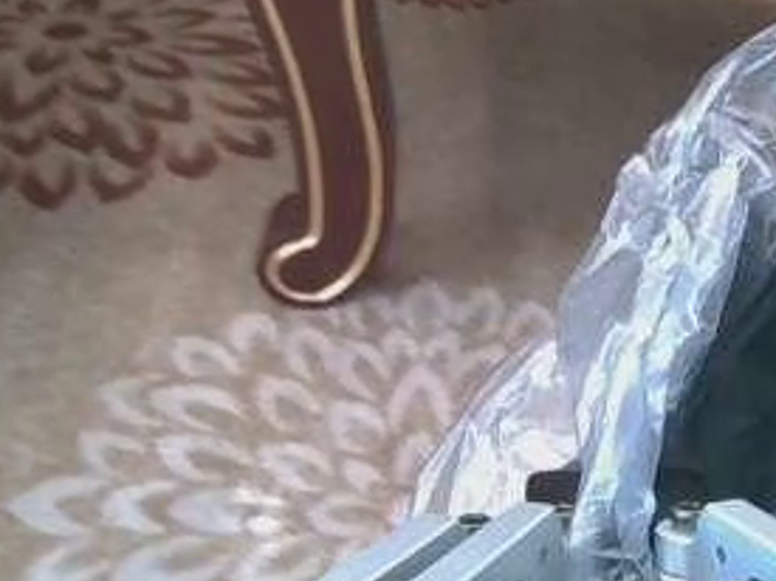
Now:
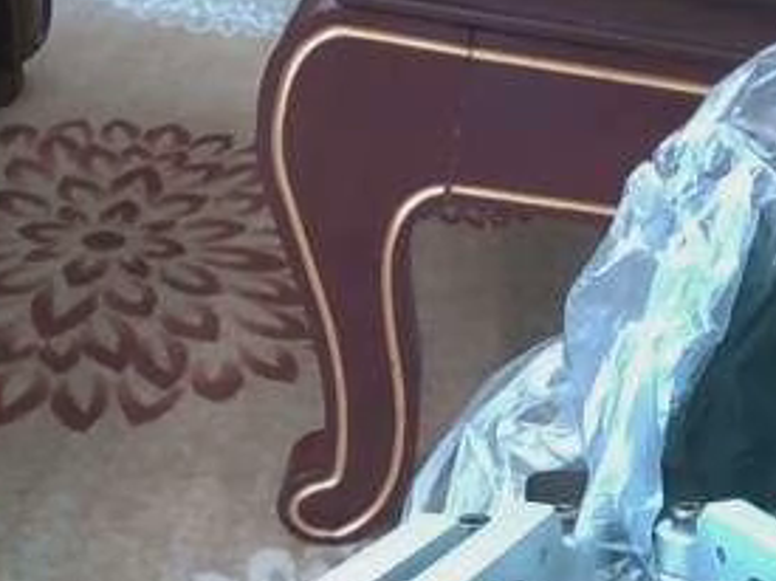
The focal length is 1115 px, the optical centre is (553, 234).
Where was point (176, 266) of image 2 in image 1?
[143, 53]
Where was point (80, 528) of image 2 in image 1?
[54, 299]
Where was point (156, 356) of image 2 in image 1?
[126, 138]
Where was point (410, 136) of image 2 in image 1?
out of view
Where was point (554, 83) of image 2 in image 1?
out of view
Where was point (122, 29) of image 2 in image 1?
out of view
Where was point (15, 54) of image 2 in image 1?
out of view
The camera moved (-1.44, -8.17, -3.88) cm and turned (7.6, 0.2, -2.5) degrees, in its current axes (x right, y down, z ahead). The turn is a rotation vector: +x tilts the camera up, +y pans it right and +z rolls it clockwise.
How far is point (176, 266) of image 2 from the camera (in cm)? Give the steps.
In image 1: (143, 53)
Lens distortion: small
Corrected for the turn = (143, 53) rotated by (-7.6, -0.2, 2.5) degrees = (149, 185)
Shift in y = 185 − 266 = -81 px
Pixels from centre = 185 − 234 = -49 px
Depth = (focal length × move down − pixels from centre × move ahead) ÷ shift = (1115 × (-8.17) − (-49) × (-3.88)) ÷ (-81) = (-9109.55 − 190.12) ÷ (-81) = -9299.67 ÷ (-81) = 114.8 cm
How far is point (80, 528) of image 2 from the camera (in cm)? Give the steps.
In image 1: (54, 299)
Lens distortion: small
Corrected for the turn = (54, 299) rotated by (-7.6, -0.2, 2.5) degrees = (36, 427)
Shift in y = 427 − 528 = -101 px
Pixels from centre = 427 − 234 = 193 px
Depth = (focal length × move down − pixels from centre × move ahead) ÷ shift = (1115 × (-8.17) − 193 × (-3.88)) ÷ (-101) = (-9109.55 − (-748.84)) ÷ (-101) = -8360.71 ÷ (-101) = 82.8 cm
